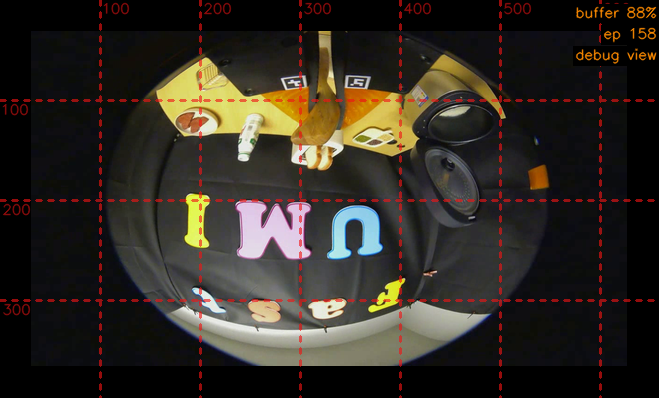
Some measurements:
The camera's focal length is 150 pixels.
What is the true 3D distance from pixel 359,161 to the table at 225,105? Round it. ~28in
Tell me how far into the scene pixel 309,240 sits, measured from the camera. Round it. ~26in
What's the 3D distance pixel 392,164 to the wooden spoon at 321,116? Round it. ~33in
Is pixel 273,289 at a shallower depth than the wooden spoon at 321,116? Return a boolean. false
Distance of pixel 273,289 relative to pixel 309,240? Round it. ~15in
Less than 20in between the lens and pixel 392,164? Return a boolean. false
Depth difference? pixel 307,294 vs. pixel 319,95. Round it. ~22in
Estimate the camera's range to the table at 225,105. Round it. ~13in
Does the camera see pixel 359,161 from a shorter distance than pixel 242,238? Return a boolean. false
